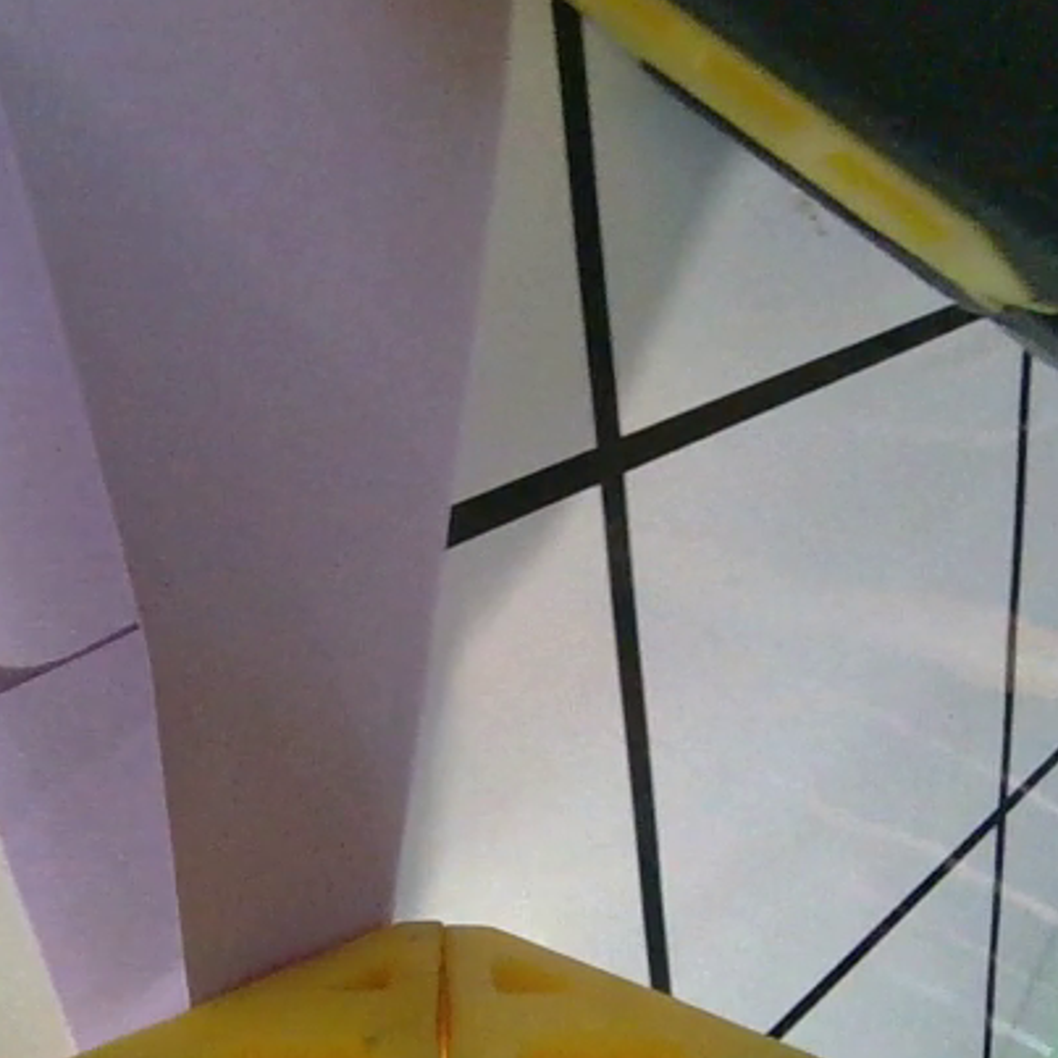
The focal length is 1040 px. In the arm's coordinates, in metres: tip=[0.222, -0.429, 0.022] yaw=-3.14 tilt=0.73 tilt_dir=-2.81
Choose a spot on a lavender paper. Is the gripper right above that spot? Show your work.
Lavender paper: pixel (245, 353)
Going straight down, the gripper lands at: (361, 919)
Error right in the image ~ -0.011 m
Error up in the image ~ 0.054 m
Image right, in the arm's axes = (cos(yaw), sin(yaw)) = (cos(-3.14), sin(-3.14)) = (-1.000, -0.002)
Image up, in the arm's axes = (-sin(yaw), cos(yaw)) = (0.002, -1.000)
Move = error right * image right + error up * image up = -0.011 * (-1.000, -0.002) + 0.054 * (0.002, -1.000) = (0.011, -0.054) m
New position = tip + move = (0.222, -0.429) + (0.011, -0.054) = (0.233, -0.483) m
Length of the move = sqrt(0.011**2 + (-0.054)**2) = 0.055 m
Lined up (within 0.02 m)? 0.055 >= 0.02, so no
